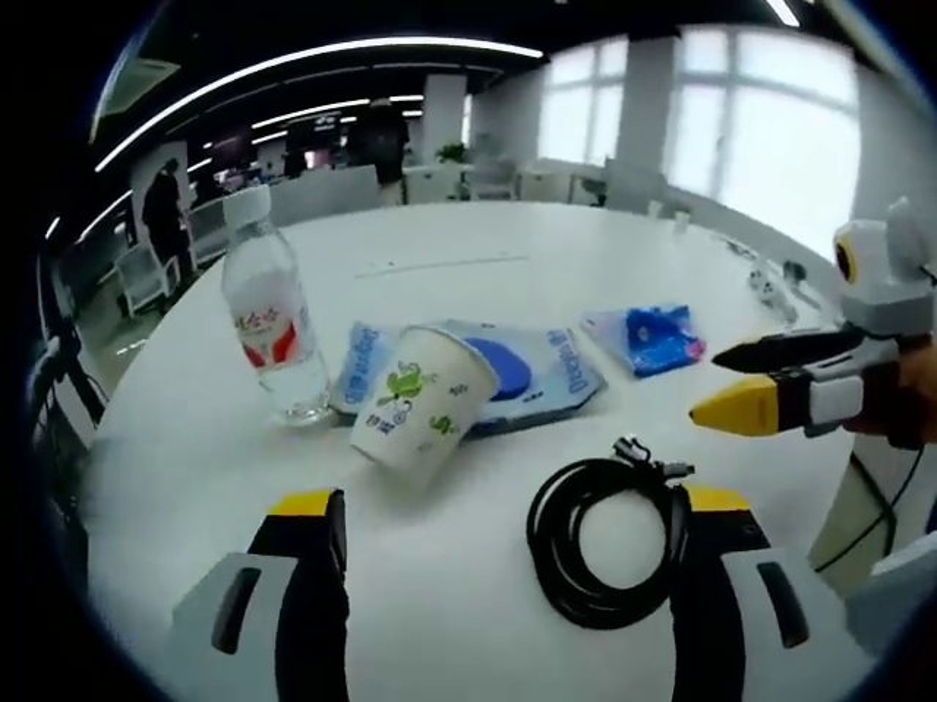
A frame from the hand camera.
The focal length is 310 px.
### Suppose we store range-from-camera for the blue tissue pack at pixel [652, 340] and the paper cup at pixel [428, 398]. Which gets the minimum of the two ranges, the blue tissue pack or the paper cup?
the paper cup

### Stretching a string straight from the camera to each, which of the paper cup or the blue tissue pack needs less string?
the paper cup

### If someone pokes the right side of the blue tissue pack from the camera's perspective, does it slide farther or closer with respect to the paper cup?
closer

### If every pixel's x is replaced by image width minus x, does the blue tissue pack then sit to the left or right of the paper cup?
left

